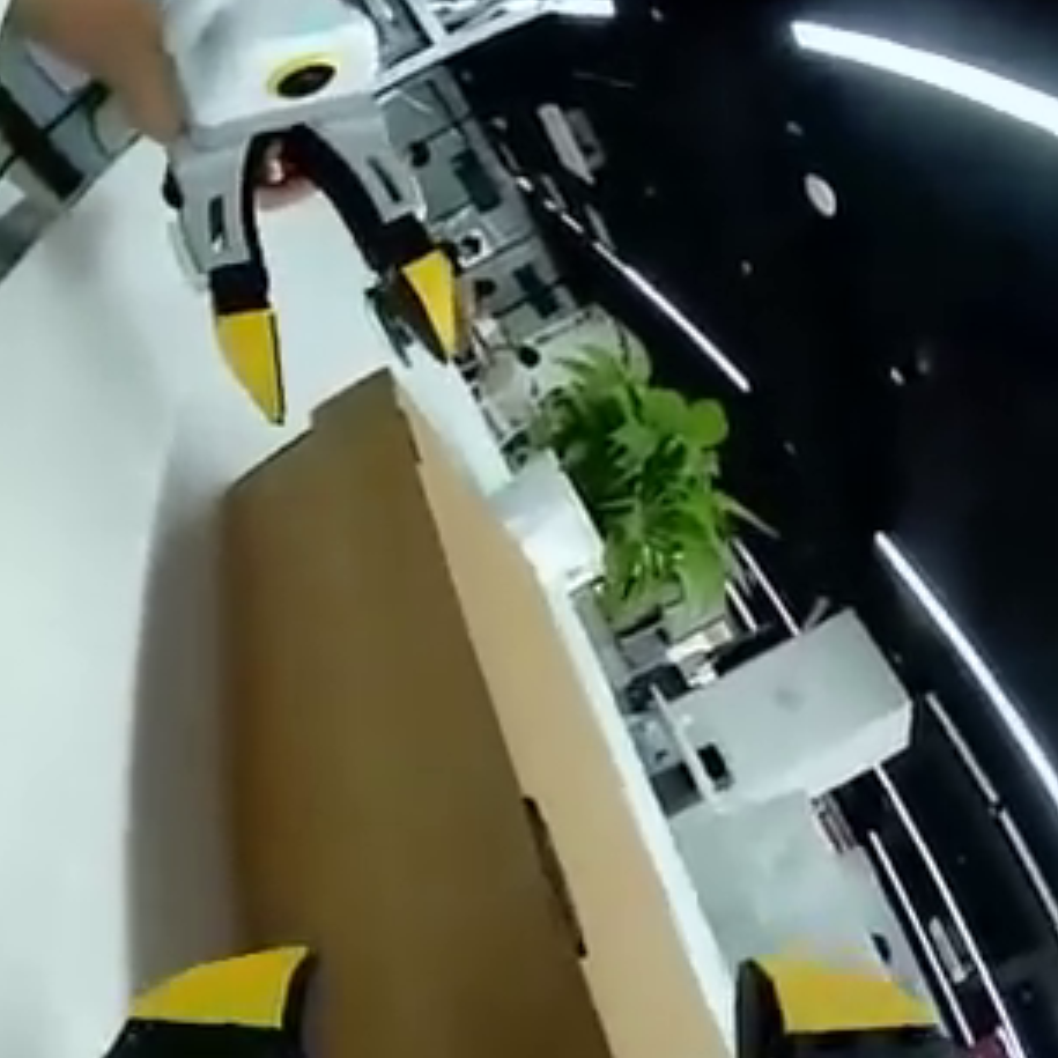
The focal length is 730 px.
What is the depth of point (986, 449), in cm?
268.9
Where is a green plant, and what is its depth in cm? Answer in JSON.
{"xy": [636, 445], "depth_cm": 81.5}
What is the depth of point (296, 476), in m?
0.294
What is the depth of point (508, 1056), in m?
0.136
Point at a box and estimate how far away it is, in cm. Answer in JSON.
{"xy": [435, 830], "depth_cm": 17.5}
